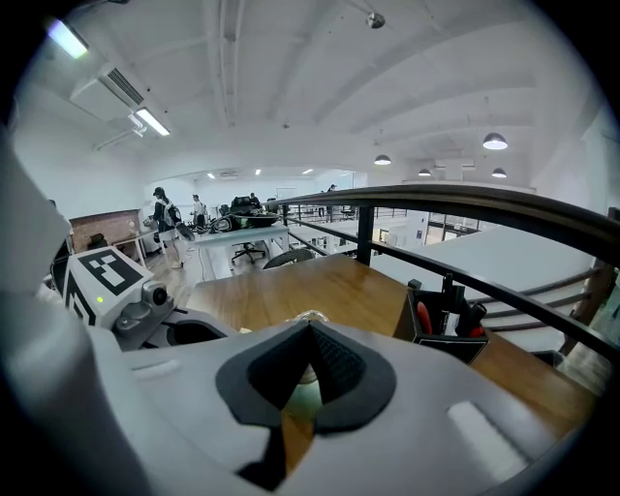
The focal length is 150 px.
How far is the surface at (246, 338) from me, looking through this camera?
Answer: Approximately 0.07 metres
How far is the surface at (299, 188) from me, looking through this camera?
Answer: Approximately 5.75 metres
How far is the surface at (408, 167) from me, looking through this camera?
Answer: Approximately 4.75 metres
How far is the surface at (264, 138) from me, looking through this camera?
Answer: Approximately 3.59 metres
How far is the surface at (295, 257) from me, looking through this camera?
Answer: Approximately 1.08 metres
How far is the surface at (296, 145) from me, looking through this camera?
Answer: Approximately 3.95 metres
